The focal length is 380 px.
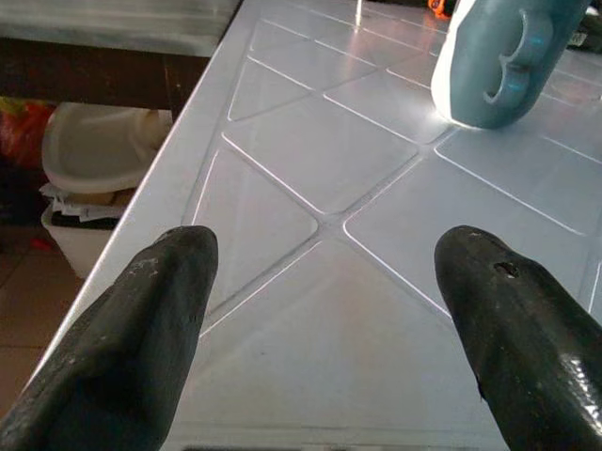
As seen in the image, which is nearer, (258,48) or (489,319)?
(489,319)

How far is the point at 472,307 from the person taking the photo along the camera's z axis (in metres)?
0.079

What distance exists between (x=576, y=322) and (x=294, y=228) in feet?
0.404

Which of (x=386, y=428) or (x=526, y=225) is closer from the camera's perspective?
(x=386, y=428)

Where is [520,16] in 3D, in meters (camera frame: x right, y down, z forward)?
(0.125, -0.120, 0.217)

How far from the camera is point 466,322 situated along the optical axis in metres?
0.083

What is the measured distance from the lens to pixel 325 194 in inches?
7.74

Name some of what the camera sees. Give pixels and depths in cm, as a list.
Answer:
- mug [504,56]: 23.2 cm

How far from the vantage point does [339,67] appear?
0.358m

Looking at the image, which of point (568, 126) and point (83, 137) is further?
point (83, 137)

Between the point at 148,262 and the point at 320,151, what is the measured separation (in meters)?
0.169

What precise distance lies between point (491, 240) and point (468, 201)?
0.128 m

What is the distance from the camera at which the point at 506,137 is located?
0.901ft

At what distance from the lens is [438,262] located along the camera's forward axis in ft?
0.325

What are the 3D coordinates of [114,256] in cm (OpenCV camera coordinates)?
(-7.5, 1.2, 15.1)

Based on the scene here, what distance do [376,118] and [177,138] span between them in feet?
0.458

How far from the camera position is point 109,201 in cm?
84.7

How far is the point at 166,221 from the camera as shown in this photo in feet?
0.556
